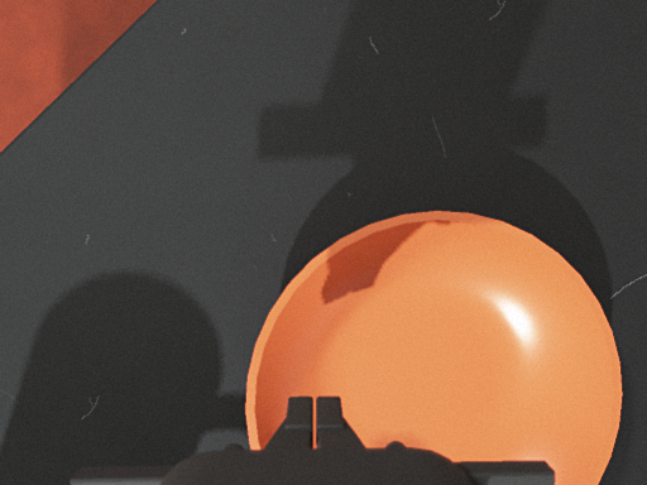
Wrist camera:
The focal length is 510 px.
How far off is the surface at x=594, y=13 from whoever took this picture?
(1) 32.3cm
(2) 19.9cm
(2)
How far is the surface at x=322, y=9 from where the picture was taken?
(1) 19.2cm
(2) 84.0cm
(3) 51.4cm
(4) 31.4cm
(1)
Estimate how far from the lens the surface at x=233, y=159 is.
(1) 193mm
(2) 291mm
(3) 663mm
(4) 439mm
(1)
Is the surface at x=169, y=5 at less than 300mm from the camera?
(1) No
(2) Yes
(2)
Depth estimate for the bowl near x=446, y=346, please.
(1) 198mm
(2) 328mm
(1)
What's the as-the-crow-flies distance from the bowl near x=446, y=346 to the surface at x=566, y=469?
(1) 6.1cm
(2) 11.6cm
(1)
